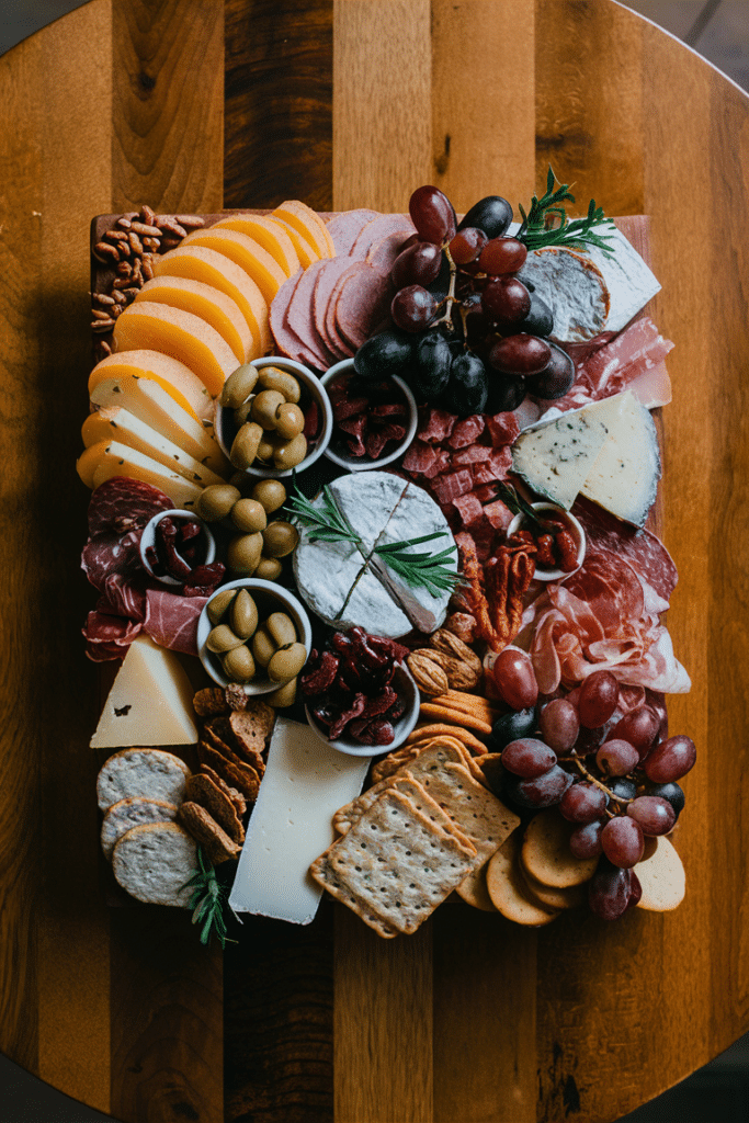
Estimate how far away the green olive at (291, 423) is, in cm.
67.6
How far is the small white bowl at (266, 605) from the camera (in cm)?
68.9
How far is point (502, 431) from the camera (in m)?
0.713
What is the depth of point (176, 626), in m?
0.692
